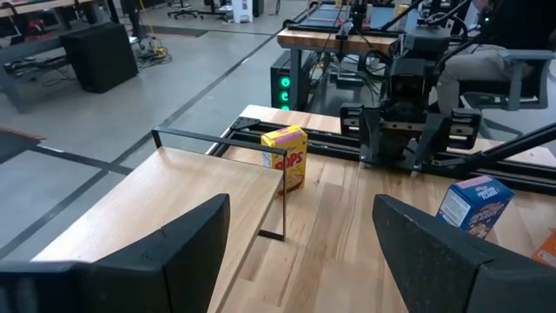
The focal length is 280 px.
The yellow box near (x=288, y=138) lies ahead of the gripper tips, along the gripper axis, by 0.37 meters.
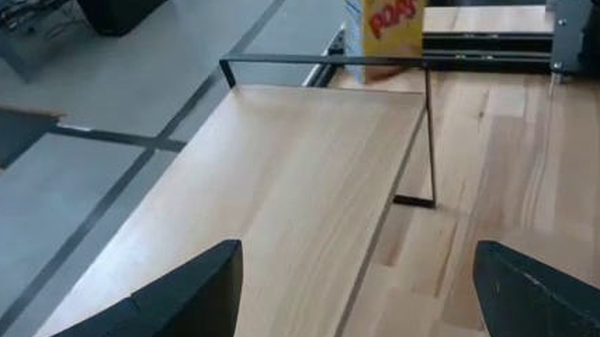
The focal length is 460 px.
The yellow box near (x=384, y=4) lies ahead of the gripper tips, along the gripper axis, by 0.37 meters.
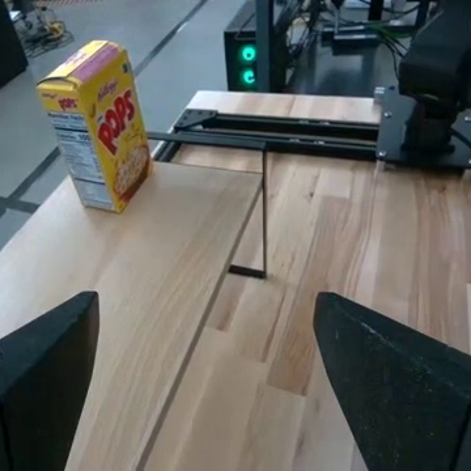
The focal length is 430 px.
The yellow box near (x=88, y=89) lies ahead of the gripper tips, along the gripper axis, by 0.24 meters.
